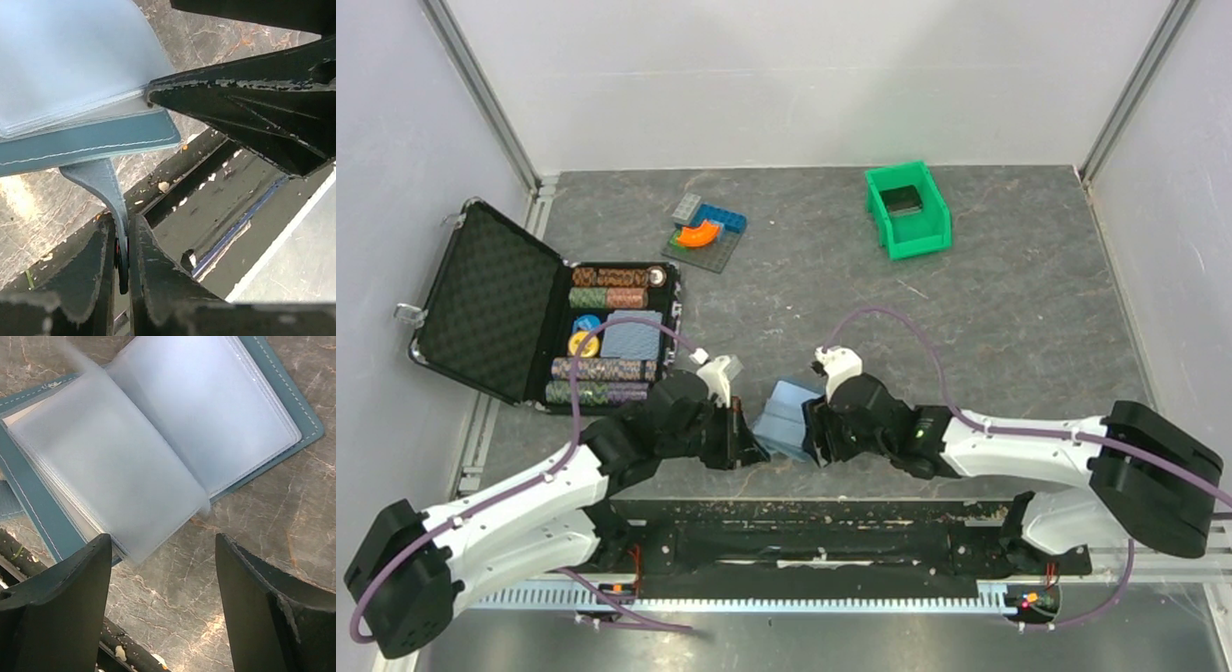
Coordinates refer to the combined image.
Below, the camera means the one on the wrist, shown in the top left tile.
- Distance, the cover at 36,52 to the point at 89,89, in cm?
= 2.4
- Distance, the point at 16,97 to the point at 56,332, in cm?
= 11.8
- Distance, the point at 67,160 to the point at 287,10, in cm?
= 13.0
